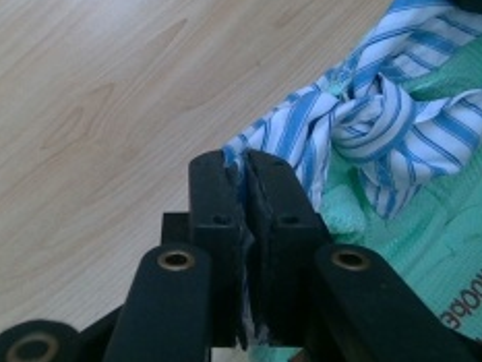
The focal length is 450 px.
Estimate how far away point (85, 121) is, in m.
0.279
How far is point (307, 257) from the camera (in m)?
0.076
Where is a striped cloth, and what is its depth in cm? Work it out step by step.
Position in the image: (408, 139)
Opposite edges: (354, 53), (460, 169)
Size in pixels = √((460 − 354)² + (169 − 53)²) = 157 px
Physical size ≈ 4.3 cm
Distance = focal length × physical size ÷ size in pixels = 450 × 4.3 ÷ 157 = 12.3 cm
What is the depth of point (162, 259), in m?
0.073
